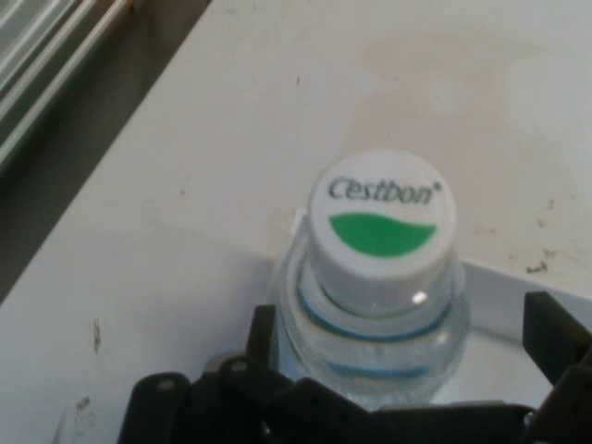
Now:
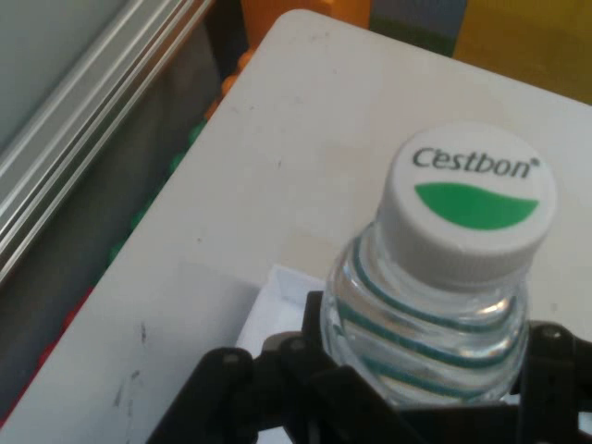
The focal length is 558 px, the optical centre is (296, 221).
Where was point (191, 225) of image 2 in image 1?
[171, 171]
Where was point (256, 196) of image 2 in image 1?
[266, 127]
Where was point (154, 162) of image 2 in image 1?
hidden
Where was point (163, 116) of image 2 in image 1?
[147, 71]
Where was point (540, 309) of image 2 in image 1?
out of view
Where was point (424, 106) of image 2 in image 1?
out of view
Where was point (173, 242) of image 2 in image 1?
[144, 197]
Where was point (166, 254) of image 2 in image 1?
[133, 215]
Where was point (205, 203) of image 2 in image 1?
[191, 139]
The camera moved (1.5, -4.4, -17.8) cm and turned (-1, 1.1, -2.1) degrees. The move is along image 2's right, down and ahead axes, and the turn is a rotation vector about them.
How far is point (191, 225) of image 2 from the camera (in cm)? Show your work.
Same point in image 1: (171, 171)
Lens distortion: small
Without the rotation = (171, 171) rotated by (1, -1.1, 2.1) degrees = (162, 156)
Disparity in y = 156 - 225 = -69 px
Pixels from centre = 156 - 221 = -65 px
Depth = (focal length × move down - pixels from centre × move ahead) / disparity = (558 × (-4.4) - (-65) × (-17.8)) / (-69) = (-2455.2 - 1157) / (-69) = -3612.2 / (-69) = 52.4 cm
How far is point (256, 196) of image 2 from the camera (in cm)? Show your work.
Same point in image 1: (266, 127)
Lens distortion: small
Without the rotation = (266, 127) rotated by (1, -1.1, 2.1) degrees = (259, 116)
Disparity in y = 116 - 196 = -80 px
Pixels from centre = 116 - 221 = -105 px
Depth = (focal length × move down - pixels from centre × move ahead) / disparity = (558 × (-4.4) - (-105) × (-17.8)) / (-80) = (-2455.2 - 1869) / (-80) = -4324.2 / (-80) = 54.1 cm
